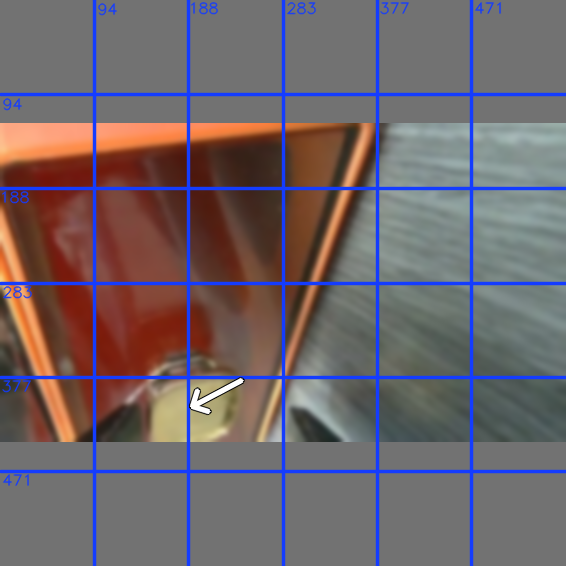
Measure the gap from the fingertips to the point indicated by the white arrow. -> That's about 0.4 in.
